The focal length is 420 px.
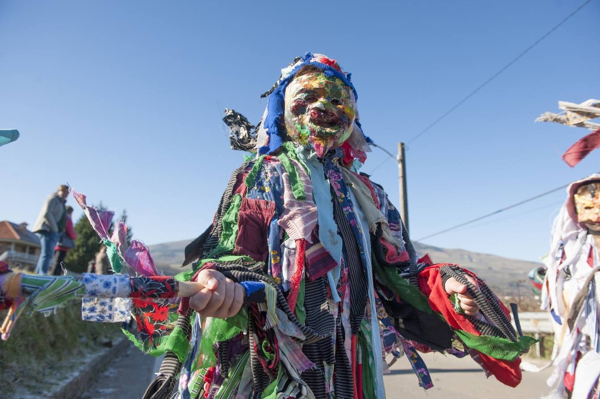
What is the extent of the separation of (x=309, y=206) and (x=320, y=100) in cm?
56

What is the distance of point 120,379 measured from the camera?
18.6 feet

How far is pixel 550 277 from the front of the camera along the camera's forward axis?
3.55 m

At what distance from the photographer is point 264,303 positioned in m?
1.39

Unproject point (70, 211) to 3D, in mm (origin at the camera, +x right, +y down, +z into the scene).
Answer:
(-3946, 199, 7188)

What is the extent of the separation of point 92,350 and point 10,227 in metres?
4.36

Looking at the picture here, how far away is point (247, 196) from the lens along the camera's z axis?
176cm

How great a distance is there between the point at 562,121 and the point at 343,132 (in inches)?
92.4

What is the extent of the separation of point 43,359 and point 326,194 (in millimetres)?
4259

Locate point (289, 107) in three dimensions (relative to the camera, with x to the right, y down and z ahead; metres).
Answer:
(-0.05, -0.45, 2.07)

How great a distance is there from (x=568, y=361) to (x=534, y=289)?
3054mm

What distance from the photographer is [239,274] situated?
138cm

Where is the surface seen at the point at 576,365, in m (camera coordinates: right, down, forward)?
(2.05, 1.23, 3.11)

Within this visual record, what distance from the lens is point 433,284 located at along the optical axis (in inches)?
74.5

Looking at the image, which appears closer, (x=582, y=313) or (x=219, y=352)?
(x=219, y=352)

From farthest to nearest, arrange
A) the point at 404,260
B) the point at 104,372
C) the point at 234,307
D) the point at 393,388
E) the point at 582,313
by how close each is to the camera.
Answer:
1. the point at 104,372
2. the point at 393,388
3. the point at 582,313
4. the point at 404,260
5. the point at 234,307

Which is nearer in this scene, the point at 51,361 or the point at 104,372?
the point at 51,361

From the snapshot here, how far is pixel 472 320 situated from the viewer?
1.78m

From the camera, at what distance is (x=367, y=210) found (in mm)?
2085

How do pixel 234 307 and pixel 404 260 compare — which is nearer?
pixel 234 307

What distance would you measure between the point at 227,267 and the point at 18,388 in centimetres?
348

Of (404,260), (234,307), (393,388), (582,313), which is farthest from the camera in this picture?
(393,388)

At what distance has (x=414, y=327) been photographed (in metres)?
2.03
